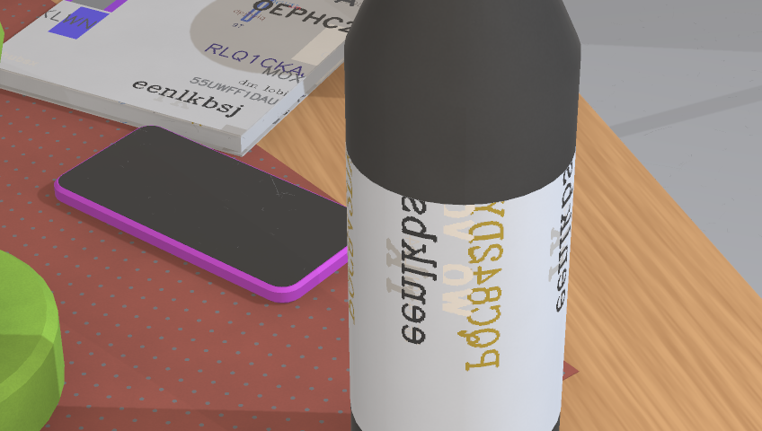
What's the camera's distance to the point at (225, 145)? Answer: Its depth is about 93.7 cm.
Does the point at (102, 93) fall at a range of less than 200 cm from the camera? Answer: Yes.
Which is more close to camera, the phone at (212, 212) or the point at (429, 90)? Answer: The point at (429, 90) is the nearer one.
